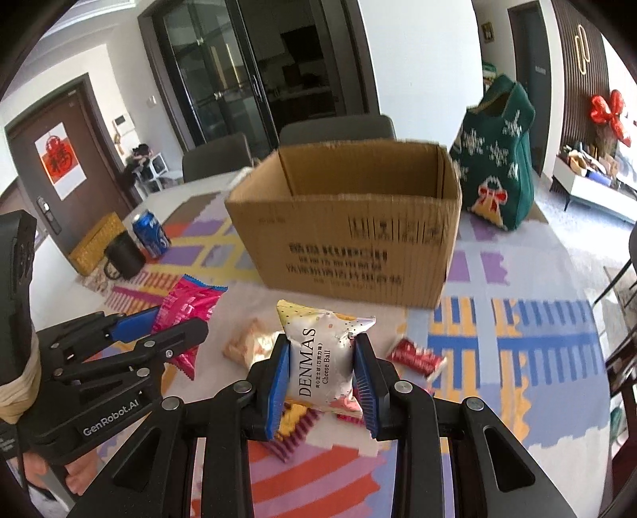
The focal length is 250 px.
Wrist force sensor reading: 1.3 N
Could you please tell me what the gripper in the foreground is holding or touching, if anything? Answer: It is holding a small, shiny white and yellow snack packet between its blue-padded jaws.
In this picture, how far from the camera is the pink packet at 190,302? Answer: 14.7cm
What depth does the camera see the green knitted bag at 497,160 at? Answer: 26.8cm
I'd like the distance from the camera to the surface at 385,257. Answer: 22.6cm
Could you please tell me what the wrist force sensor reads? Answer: The wrist force sensor reads 1.3 N.
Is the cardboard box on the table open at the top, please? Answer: Yes, it's open.
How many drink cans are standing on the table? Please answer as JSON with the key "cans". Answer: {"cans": 1}
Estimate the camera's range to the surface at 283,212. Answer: 22.1cm
